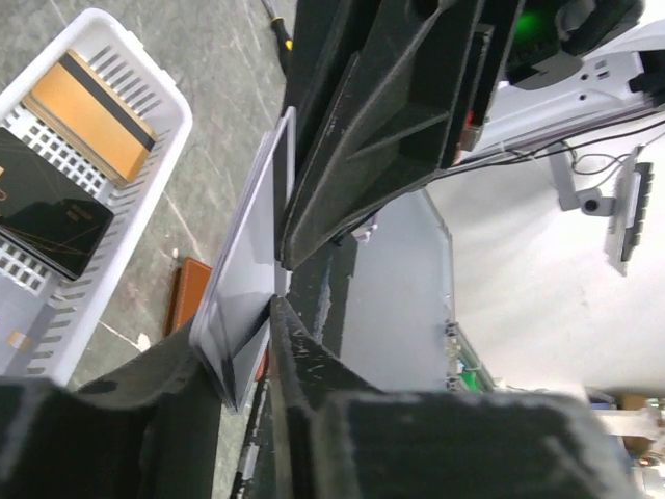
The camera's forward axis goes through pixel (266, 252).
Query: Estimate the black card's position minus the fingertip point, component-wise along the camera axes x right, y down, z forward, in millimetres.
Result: (-142, -53, 107)
